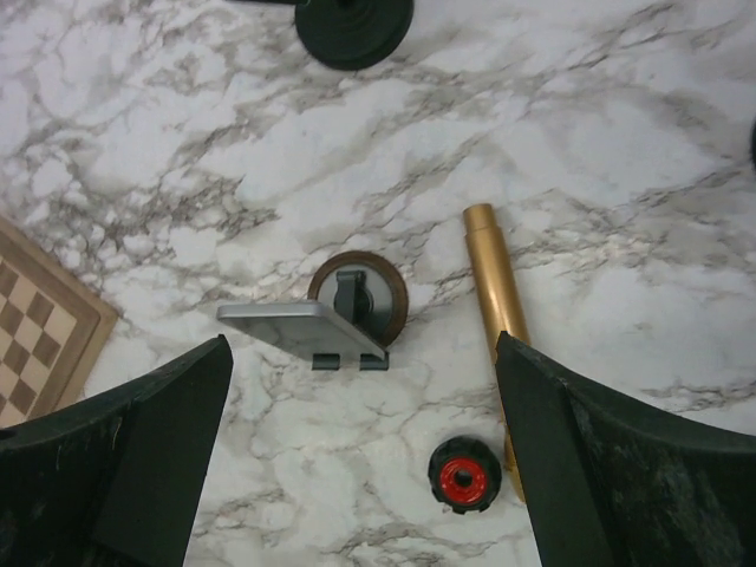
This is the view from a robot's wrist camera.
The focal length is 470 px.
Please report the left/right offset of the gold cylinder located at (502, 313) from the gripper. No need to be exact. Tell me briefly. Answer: Roughly 10 cm right.
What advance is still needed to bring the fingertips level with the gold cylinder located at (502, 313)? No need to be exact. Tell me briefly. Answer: Close to 13 cm.
